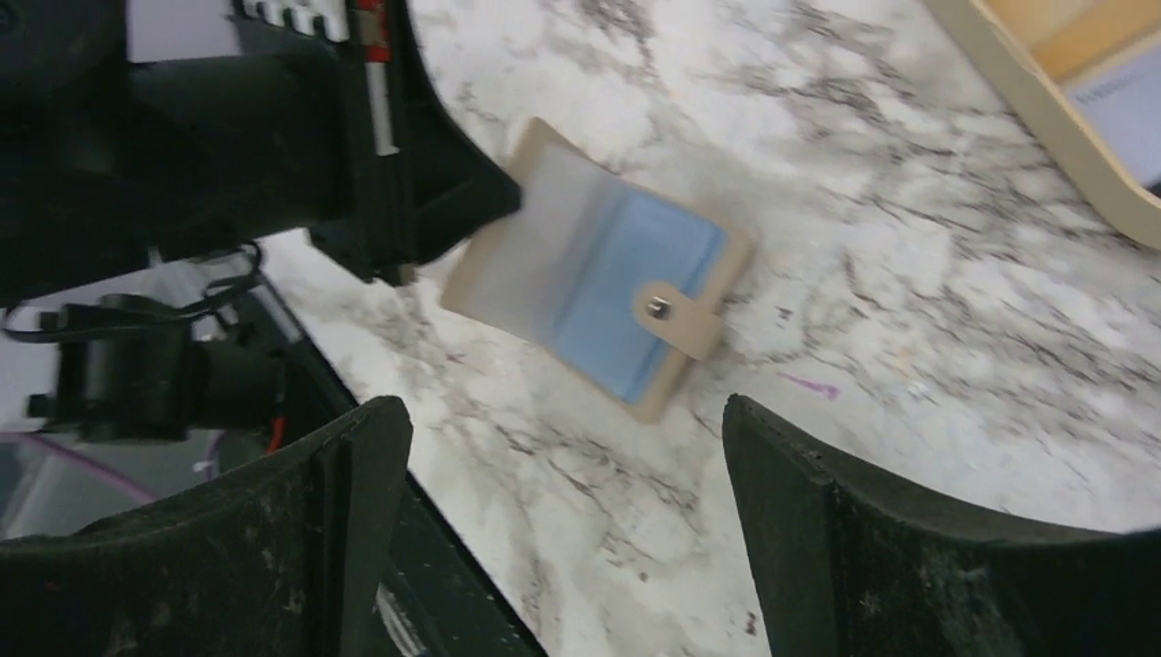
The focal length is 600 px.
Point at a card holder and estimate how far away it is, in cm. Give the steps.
Position in the image: (598, 274)
Edges: (557, 356), (647, 190)
Apparent size = √((647 − 557)² + (356 − 190)²) = 189 px
Physical size ≈ 9.9 cm
Depth = focal length × physical size / apparent size = 600 × 9.9 / 189 = 31.4 cm
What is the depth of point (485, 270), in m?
0.290
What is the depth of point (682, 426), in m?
0.287
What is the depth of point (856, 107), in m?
0.265
